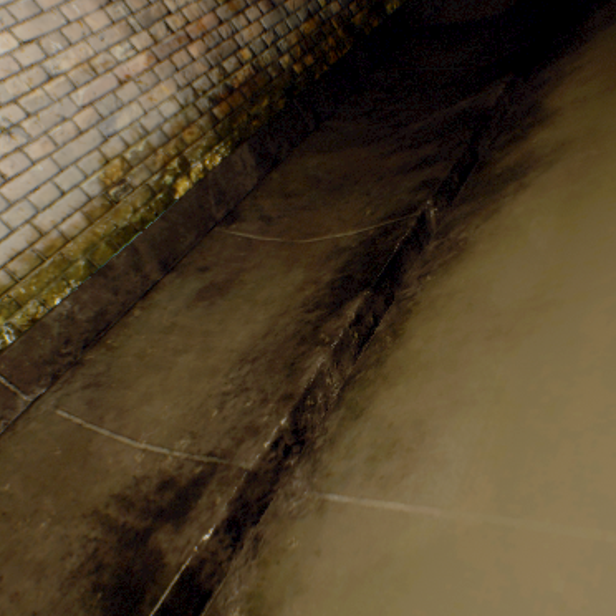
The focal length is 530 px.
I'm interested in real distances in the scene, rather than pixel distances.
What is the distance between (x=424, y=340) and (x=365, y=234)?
861mm

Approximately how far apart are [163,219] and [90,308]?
63 centimetres

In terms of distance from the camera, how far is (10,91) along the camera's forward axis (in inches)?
108

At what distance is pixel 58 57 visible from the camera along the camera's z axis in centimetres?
292

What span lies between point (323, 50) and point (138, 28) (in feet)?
4.98

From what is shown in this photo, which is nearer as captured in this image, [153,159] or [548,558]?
[548,558]

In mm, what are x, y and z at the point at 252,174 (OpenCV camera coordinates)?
(-335, -846, 3428)

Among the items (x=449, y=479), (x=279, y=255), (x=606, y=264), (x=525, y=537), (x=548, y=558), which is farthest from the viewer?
(x=279, y=255)

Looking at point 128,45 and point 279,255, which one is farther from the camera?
point 128,45

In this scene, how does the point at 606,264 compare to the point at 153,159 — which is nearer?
the point at 606,264

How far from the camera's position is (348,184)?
3043mm

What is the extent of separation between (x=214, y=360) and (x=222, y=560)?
0.94 meters

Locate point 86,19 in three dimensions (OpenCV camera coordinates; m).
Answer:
(-1.19, -1.58, 3.05)

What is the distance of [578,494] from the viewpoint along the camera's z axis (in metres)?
0.92

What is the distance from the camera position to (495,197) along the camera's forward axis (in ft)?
6.97

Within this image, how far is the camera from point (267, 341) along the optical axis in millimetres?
2137

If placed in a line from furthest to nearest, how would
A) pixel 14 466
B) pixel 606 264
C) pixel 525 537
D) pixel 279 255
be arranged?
1. pixel 279 255
2. pixel 14 466
3. pixel 606 264
4. pixel 525 537

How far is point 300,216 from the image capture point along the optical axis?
2.96 meters

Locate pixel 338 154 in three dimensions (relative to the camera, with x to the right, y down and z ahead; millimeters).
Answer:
(210, -978, 3388)

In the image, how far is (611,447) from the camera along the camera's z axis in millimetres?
944

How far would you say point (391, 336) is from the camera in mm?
1827

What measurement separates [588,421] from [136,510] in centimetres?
138

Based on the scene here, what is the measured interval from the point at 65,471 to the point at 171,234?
1.39 m
